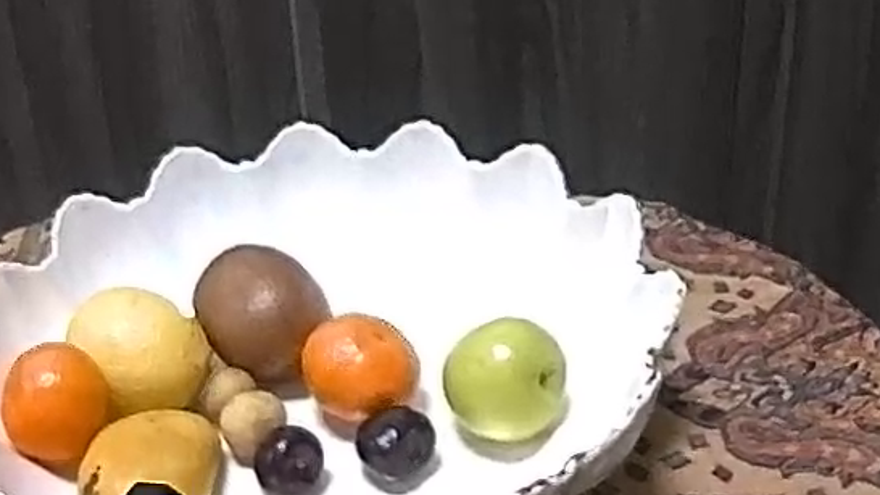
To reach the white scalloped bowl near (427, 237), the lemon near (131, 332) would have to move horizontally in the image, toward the right.
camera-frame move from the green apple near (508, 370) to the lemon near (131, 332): 6 inches left, 0 inches up and 0 inches forward
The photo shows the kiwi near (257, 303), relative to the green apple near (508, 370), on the left.
